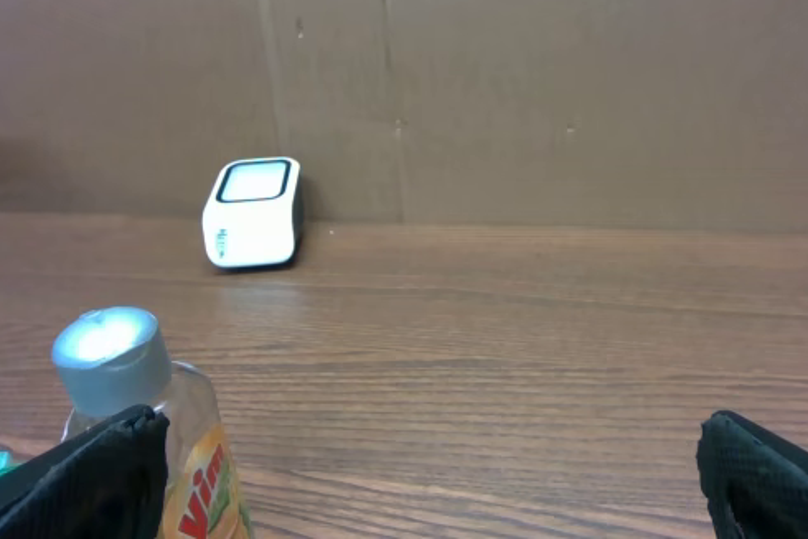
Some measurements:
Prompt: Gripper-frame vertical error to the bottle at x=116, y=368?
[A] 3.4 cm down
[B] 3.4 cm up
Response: A

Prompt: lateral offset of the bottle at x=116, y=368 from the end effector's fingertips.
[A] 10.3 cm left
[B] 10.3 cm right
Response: A

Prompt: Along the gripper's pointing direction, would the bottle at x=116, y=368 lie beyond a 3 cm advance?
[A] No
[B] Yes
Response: B

